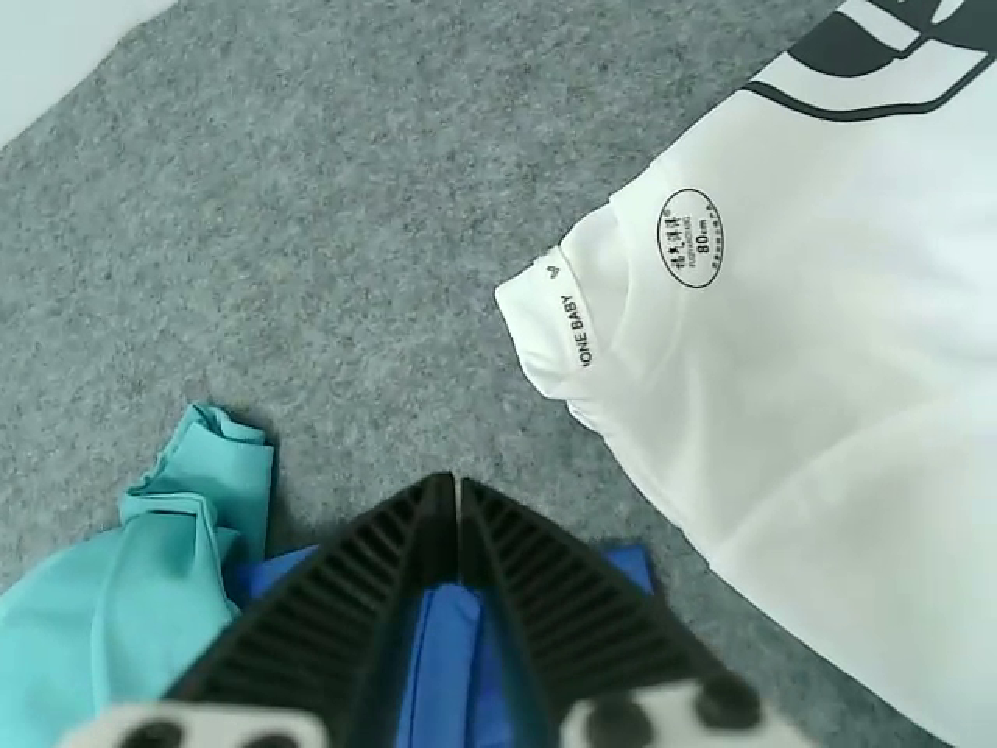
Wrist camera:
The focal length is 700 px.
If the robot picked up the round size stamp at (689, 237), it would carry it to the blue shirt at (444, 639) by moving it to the left in the frame.
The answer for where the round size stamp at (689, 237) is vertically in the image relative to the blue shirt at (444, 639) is up.
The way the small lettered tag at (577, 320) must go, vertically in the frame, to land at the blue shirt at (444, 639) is down.
